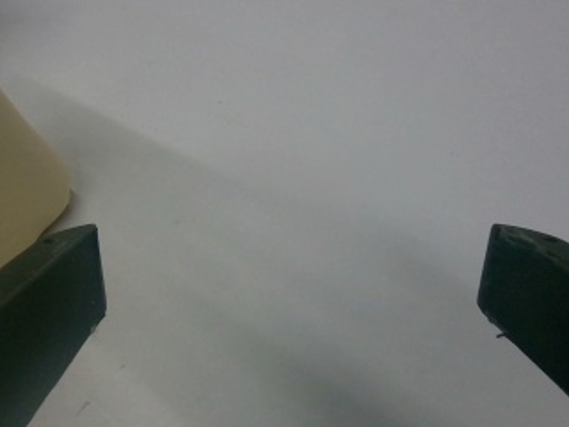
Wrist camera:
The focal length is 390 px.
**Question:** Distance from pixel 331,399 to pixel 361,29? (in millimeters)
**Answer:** 212

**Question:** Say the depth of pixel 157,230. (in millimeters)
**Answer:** 176

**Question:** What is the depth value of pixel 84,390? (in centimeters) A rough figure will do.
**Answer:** 14

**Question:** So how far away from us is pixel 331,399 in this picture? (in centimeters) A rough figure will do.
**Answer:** 13

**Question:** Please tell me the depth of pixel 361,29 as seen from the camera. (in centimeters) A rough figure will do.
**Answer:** 24

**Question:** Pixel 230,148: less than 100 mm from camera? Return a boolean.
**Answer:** false

